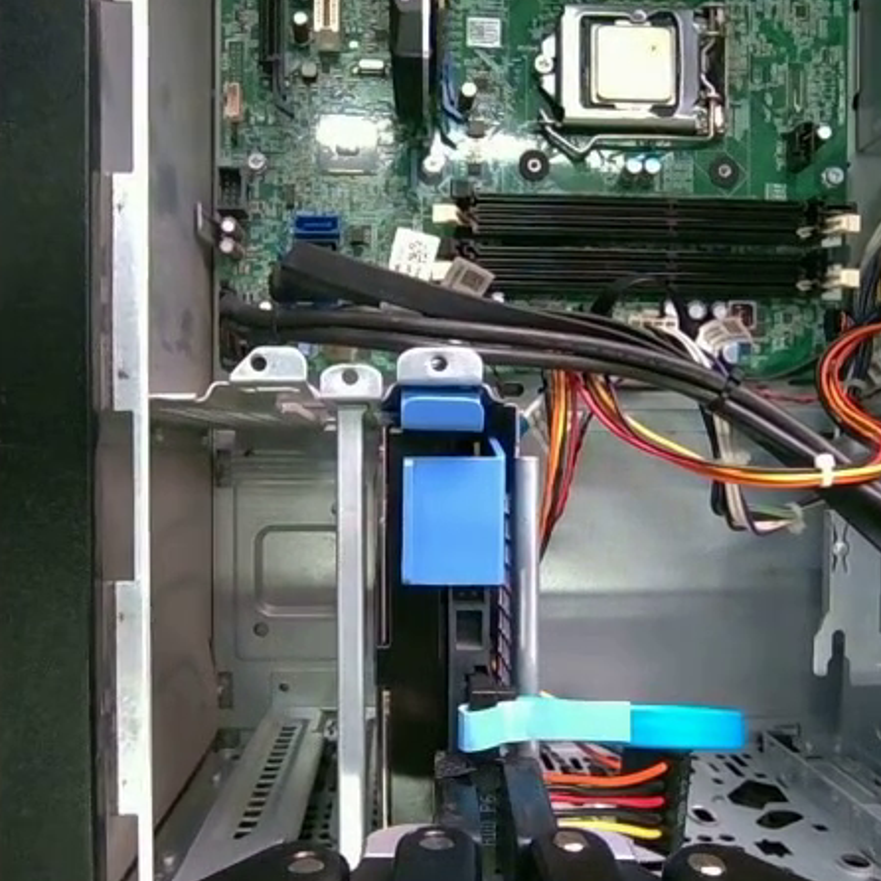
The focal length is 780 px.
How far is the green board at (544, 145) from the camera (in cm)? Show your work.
Physical size: about 24.4 cm
Edge pixels: (218, 145), (846, 145)
Apparent size = 846 - 218 = 628 px
Depth = focal length * physical size / apparent size = 780 * 24.4 / 628 = 30.3 cm
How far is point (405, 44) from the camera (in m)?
0.232
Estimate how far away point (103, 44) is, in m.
0.141
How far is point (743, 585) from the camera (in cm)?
32.2
